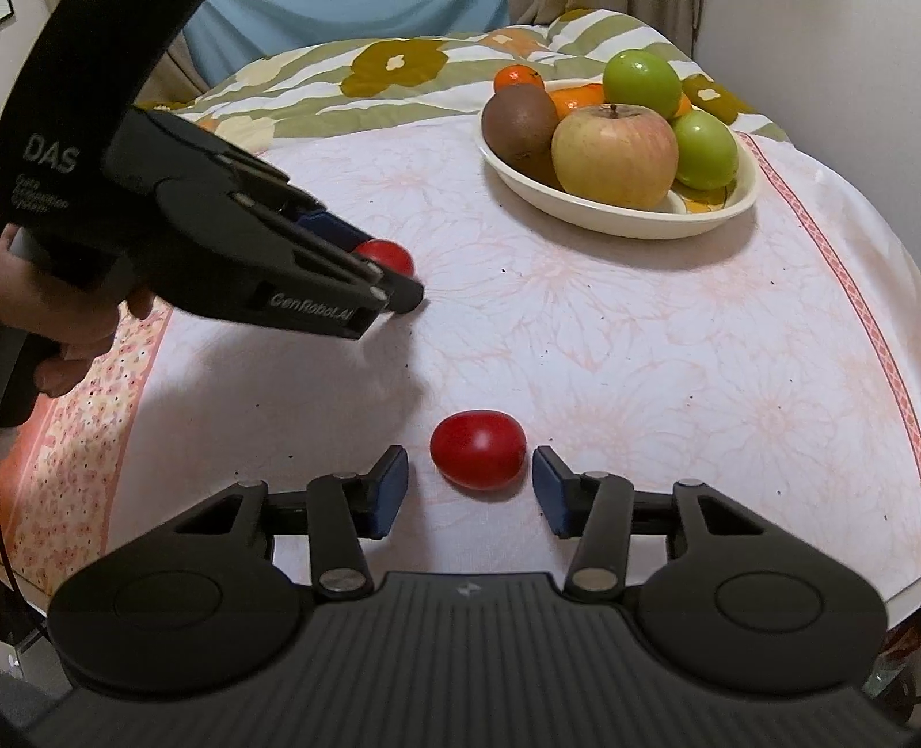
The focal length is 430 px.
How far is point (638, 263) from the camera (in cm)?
22.2
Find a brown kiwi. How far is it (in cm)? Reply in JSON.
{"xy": [519, 118], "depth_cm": 22.2}
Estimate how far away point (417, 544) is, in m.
0.152
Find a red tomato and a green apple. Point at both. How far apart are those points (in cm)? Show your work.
Red tomato: pixel (478, 447), depth ≈ 14.3 cm
Green apple: pixel (640, 79), depth ≈ 20.7 cm
Gap in the image plane ≈ 22.5 cm
Depth gap = 20.7 - 14.3 = 6.4 cm
Distance = sqrt(gap in the image plane^2 + depth gap^2) = sqrt(22.5^2 + 6.4^2) = 23.4 cm
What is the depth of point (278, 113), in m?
0.780
